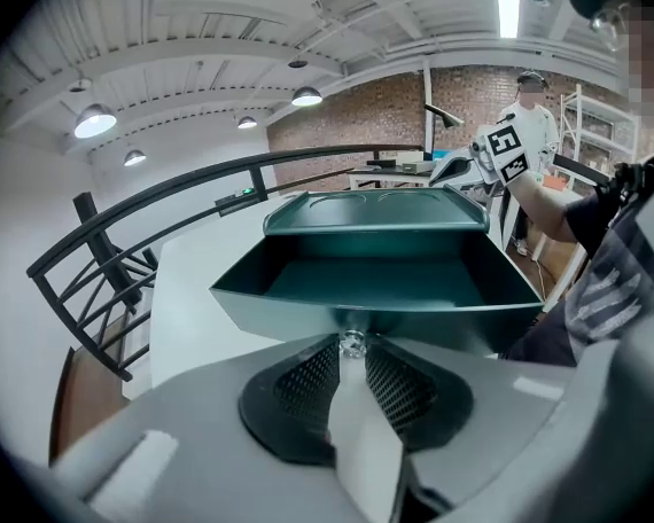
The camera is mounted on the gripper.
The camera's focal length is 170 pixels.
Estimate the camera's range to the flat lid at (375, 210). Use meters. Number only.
0.185
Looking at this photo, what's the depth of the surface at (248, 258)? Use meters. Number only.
0.176
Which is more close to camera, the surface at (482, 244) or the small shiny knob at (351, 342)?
small shiny knob at (351, 342)
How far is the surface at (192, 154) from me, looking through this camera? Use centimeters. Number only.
301.2
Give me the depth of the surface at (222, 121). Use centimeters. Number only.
308.2
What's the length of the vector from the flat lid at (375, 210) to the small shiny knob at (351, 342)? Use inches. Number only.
5.5
